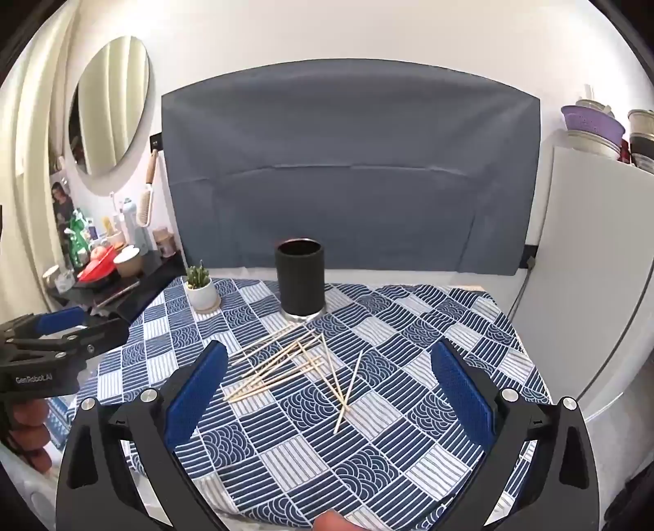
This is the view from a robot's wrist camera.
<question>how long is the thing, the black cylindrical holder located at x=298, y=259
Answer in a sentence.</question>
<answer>The actual length of the black cylindrical holder located at x=298, y=259 is close to 187 mm.</answer>
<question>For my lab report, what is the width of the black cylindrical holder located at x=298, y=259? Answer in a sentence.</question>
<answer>To fit around the black cylindrical holder located at x=298, y=259, the fingers should spread 101 mm.</answer>
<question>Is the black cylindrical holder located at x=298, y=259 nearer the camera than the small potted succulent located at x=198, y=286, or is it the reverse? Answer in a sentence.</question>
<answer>Between the black cylindrical holder located at x=298, y=259 and the small potted succulent located at x=198, y=286, the one that comes first in depth is the black cylindrical holder.</answer>
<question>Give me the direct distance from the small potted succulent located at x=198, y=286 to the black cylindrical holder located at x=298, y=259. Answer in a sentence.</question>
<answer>Measured in 3D, the distance from the small potted succulent located at x=198, y=286 to the black cylindrical holder located at x=298, y=259 is 283 mm.</answer>
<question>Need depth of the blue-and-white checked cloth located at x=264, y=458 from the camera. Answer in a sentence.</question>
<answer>Seen from the camera, the blue-and-white checked cloth located at x=264, y=458 lies at a depth of 287 mm.</answer>
